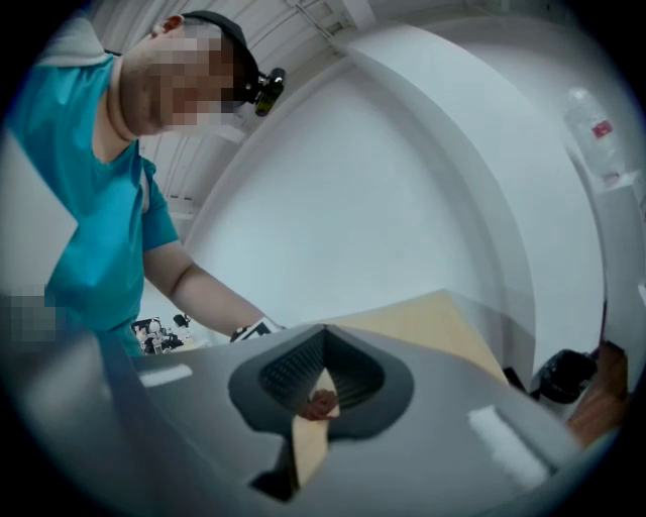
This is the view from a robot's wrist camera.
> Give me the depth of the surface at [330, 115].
Roughly 0.900 meters from the viewpoint.
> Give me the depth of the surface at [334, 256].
Roughly 0.958 meters from the viewpoint.
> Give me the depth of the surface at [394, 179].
Roughly 0.744 meters from the viewpoint.
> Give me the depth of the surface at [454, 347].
Roughly 0.266 meters from the viewpoint.
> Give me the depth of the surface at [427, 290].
Roughly 0.694 meters from the viewpoint.
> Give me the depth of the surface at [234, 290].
Roughly 1.622 meters from the viewpoint.
